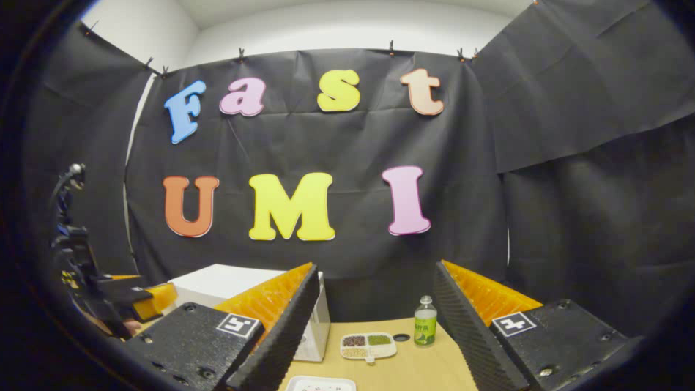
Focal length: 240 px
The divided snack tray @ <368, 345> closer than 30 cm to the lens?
no
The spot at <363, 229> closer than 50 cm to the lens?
no
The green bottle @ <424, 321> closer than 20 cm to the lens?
no
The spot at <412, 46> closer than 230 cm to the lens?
yes
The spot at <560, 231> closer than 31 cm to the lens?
no
